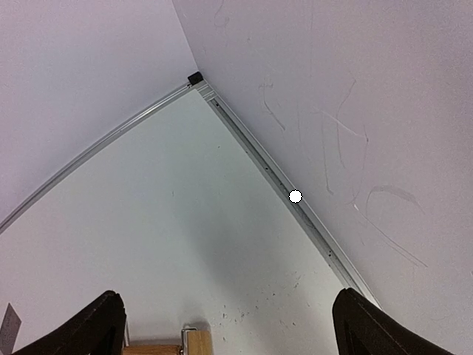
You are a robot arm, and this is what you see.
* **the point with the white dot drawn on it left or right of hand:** Right
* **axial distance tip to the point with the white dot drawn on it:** 24.6 cm
